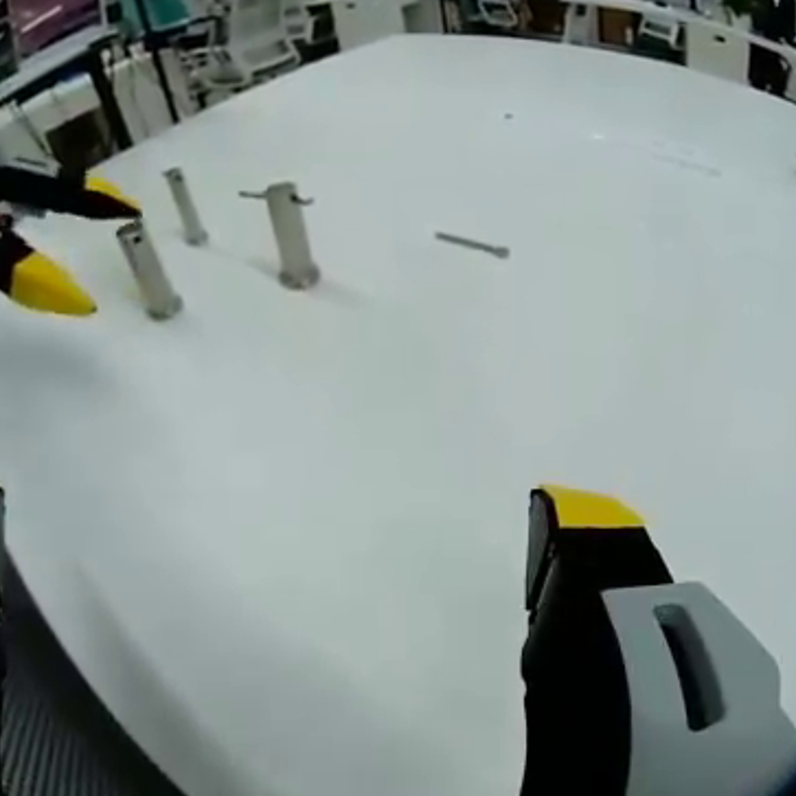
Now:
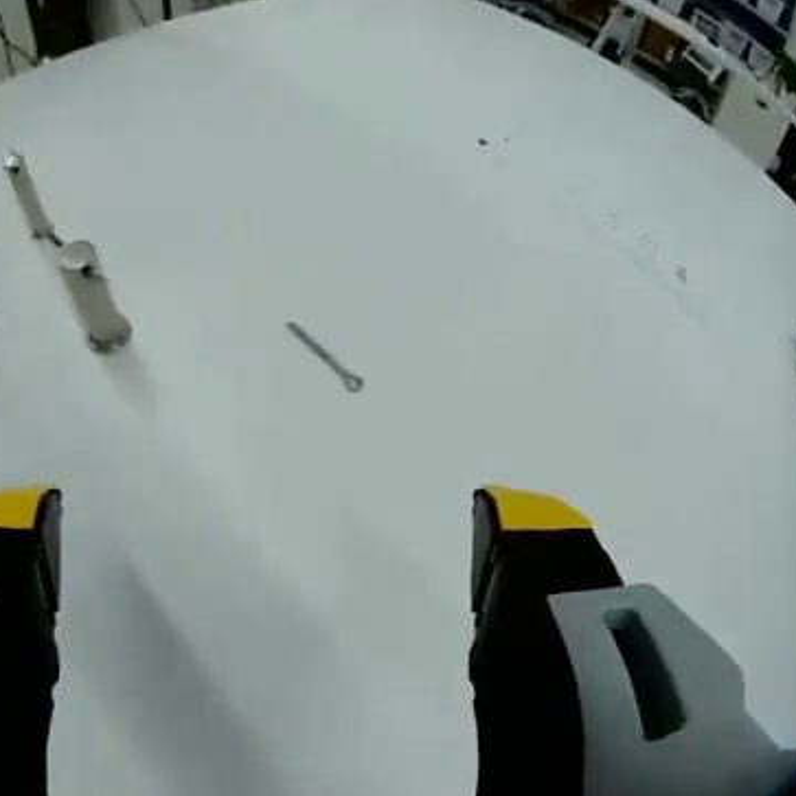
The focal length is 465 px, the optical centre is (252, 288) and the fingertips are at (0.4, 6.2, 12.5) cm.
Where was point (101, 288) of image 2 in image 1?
[299, 218]
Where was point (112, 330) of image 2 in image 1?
[306, 266]
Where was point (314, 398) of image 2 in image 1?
[479, 268]
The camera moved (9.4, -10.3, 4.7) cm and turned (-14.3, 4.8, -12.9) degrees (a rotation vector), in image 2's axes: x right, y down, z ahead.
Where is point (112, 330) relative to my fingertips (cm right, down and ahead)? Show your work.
Same point in image 1: (306, 266)
Lens distortion: small
With the camera's turn undone = (306, 266) rotated by (14.3, -4.8, 12.9) degrees = (285, 156)
Disparity in y = 156 - 330 = -174 px
Pixels from centre = 156 - 288 = -132 px
Depth = (focal length * move down - pixels from centre * move ahead) / disparity = (465 * (-10.3) - (-132) * 4.7) / (-174) = (-4789.5 - (-620.4)) / (-174) = -4169.1 / (-174) = 24.0 cm
Right of the camera: about -7.5 cm
Down from the camera: about 2.2 cm
Offset = (right, down, depth) - fingertips = (-7.5, 2.2, 24.0) - (0.4, 6.2, 12.5) = (-7.9, -4.0, 11.5) cm
Would closing now pinch that exact spot? no
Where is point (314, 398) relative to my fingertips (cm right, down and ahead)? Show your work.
Same point in image 1: (479, 268)
Lens distortion: significant, but it mostly cancels in the depth
With the camera's turn undone = (479, 268) rotated by (14.3, -4.8, 12.9) degrees = (450, 200)
Disparity in y = 200 - 398 = -198 px
Pixels from centre = 200 - 288 = -88 px
Depth = (focal length * move down - pixels from centre * move ahead) / disparity = (465 * (-10.3) - (-88) * 4.7) / (-198) = (-4789.5 - (-413.6)) / (-198) = -4375.9 / (-198) = 22.1 cm
Right of the camera = (x - centre x) * depth / focal length = (314 - 252) * 22.1 / 465 = 2.9 cm
Down from the camera = (y - centre y) * depth / focal length = (398 - 288) * 22.1 / 465 = 5.2 cm
Offset = (right, down, depth) - fingertips = (2.9, 5.2, 22.1) - (0.4, 6.2, 12.5) = (2.5, -1.0, 9.6) cm
Would closing now pinch that exact spot? no
